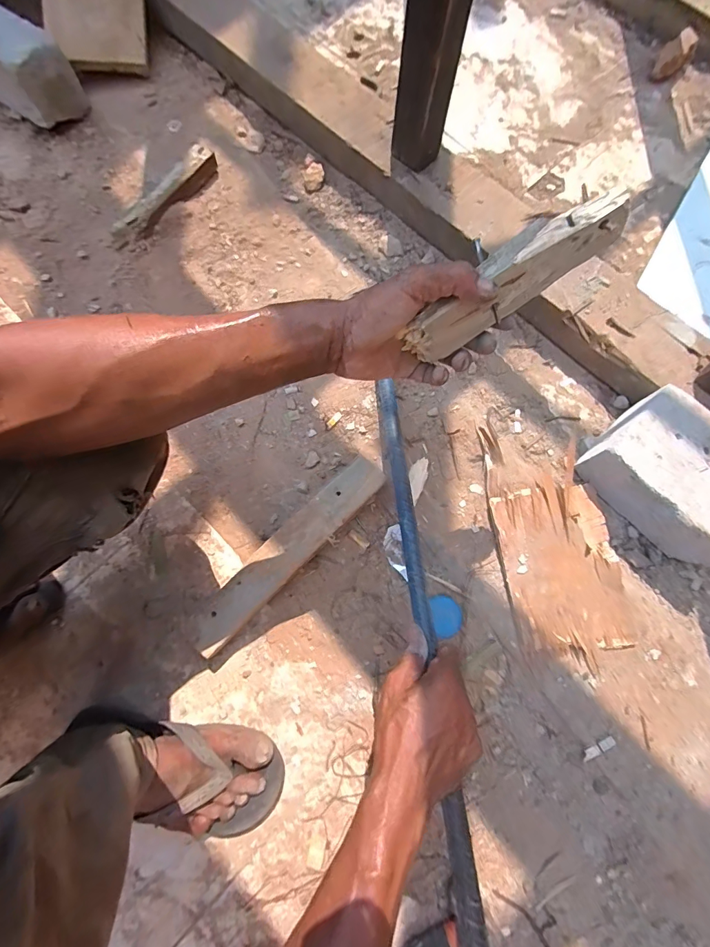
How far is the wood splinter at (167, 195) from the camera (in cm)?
69.6
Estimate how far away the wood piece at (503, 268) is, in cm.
30.9
